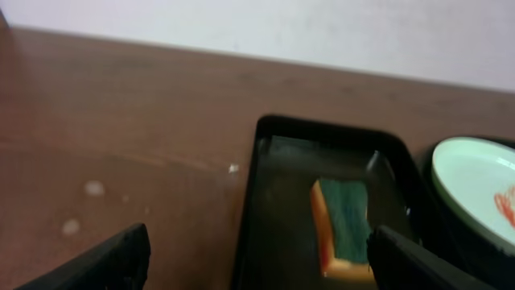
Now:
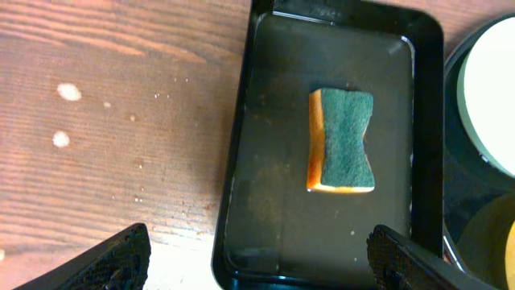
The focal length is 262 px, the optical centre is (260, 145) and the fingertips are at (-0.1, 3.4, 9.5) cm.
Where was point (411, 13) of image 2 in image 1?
[377, 134]
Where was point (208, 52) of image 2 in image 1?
[219, 165]
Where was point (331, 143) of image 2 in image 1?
[338, 220]
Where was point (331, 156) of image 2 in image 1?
[341, 232]
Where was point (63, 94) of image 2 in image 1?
[89, 189]
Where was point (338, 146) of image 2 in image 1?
[344, 223]
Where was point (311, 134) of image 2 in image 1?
[317, 222]
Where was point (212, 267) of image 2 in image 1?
out of view
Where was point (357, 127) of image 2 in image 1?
[358, 208]
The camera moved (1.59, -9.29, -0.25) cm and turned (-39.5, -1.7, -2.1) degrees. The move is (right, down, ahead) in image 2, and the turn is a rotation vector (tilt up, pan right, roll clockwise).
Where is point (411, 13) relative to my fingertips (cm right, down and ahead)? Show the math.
In image 1: (377, 134)
Lens distortion: small
With the camera's turn undone = (377, 134) rotated by (39.5, 1.7, 2.1) degrees = (433, -85)
Disparity in y = -85 − 13 = -98 px
Pixels from centre = -85 − 145 = -230 px
Depth = (focal length × move down − pixels from centre × move ahead) ÷ disparity = (262 × (-9.29) − (-230) × (-0.25)) ÷ (-98) = (-2433.98 − 57.5) ÷ (-98) = -2491.48 ÷ (-98) = 25.4 cm
Right of the camera ≈ 14.9 cm
Down from the camera ≈ -13.0 cm
Offset = (right, down, depth) − fingertips = (14.9, -13.0, 25.4) − (-0.1, 3.4, 9.5) = (15.0, -16.4, 15.9) cm
Would closing now pinch that exact spot? no
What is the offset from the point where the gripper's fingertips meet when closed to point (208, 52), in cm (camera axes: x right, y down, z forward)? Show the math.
In image 1: (219, 165)
Lens distortion: small
With the camera's turn undone = (219, 165) rotated by (39.5, 1.7, 2.1) degrees = (222, -41)
Disparity in y = -41 − 52 = -93 px
Pixels from centre = -41 − 145 = -186 px
Depth = (focal length × move down − pixels from centre × move ahead) ÷ disparity = (262 × (-9.29) − (-186) × (-0.25)) ÷ (-93) = (-2433.98 − 46.5) ÷ (-93) = -2480.48 ÷ (-93) = 26.7 cm
Right of the camera = (x − centre x) × depth ÷ focal length = (208 − 260) × 26.7 ÷ 262 = -5.3 cm
Down from the camera = (y − centre y) × depth ÷ focal length = (52 − 145) × 26.7 ÷ 262 = -9.5 cm
Offset = (right, down, depth) − fingertips = (-5.3, -9.5, 26.7) − (-0.1, 3.4, 9.5) = (-5.2, -12.9, 17.2) cm
Would closing now pinch that exact spot? no
